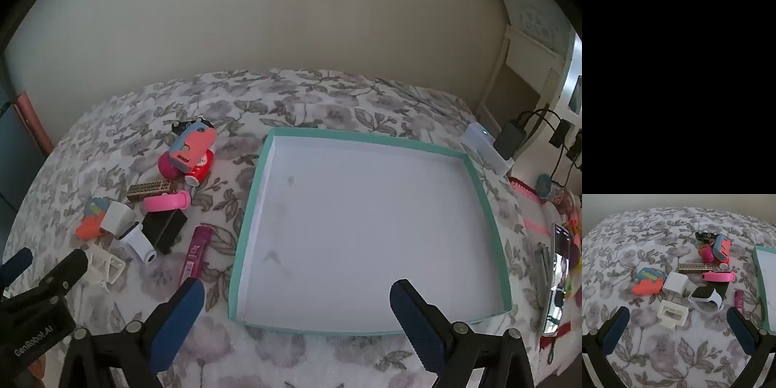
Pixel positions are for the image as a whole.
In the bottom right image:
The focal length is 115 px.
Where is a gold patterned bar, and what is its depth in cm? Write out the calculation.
Position in the image: (695, 268)
Edges: (678, 268), (712, 268)
Size in the image = 712 - 678 = 34 px
Physical size ≈ 7.9 cm
Depth = focal length * physical size / size in the image = 115 * 7.9 / 34 = 26.7 cm
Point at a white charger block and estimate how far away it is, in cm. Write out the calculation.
Position in the image: (675, 284)
Edges: (671, 293), (679, 273)
Size in the image = sqrt((679 - 671)^2 + (293 - 273)^2) = 22 px
Physical size ≈ 4.4 cm
Depth = focal length * physical size / size in the image = 115 * 4.4 / 22 = 23.0 cm
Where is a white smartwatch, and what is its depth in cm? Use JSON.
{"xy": [706, 297], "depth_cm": 17.9}
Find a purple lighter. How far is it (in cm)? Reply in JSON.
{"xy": [739, 300], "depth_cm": 20.5}
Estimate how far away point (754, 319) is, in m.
0.186
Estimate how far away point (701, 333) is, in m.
0.188
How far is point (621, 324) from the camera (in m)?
0.086
